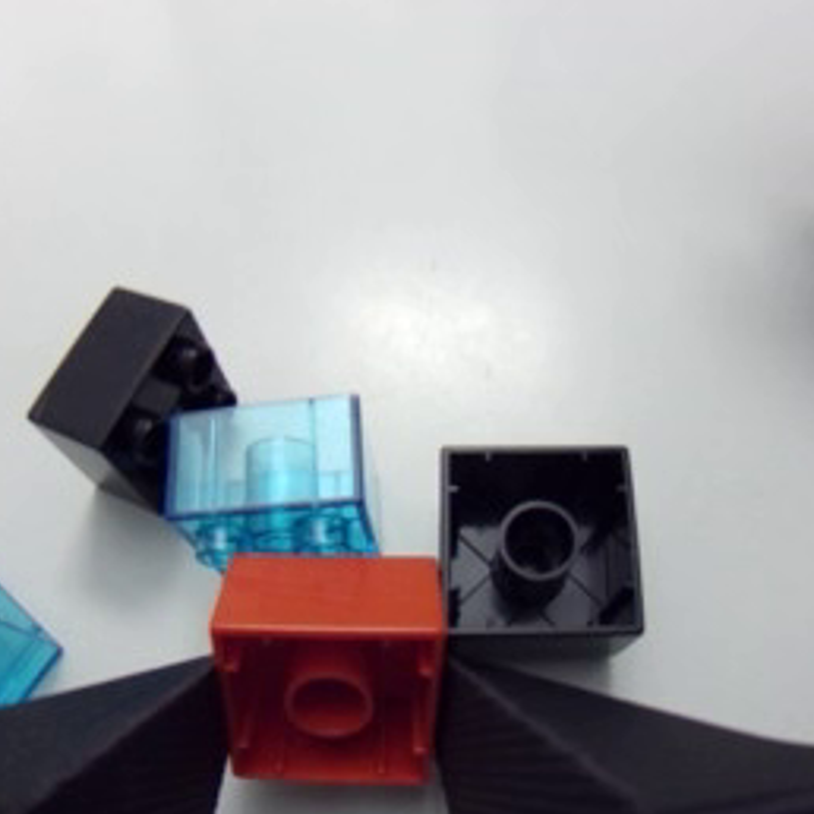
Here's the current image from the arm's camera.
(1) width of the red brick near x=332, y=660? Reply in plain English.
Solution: The span of the red brick near x=332, y=660 from edge to edge is 1.2 inches.
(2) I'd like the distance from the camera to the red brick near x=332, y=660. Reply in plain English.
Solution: Looking through the camera, the red brick near x=332, y=660 is about 3.7 inches away.
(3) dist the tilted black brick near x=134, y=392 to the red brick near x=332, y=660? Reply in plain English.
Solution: The vector from the tilted black brick near x=134, y=392 to the red brick near x=332, y=660 has a length of 2.3 inches.
